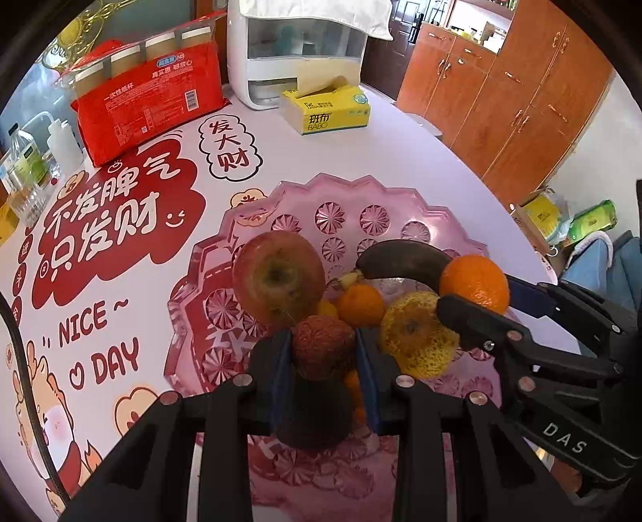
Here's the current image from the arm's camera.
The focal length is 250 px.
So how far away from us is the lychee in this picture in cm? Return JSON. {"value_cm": 10.5}
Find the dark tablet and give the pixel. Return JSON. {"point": null}
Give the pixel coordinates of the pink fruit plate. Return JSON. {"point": [385, 200]}
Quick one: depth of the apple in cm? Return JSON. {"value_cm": 14.5}
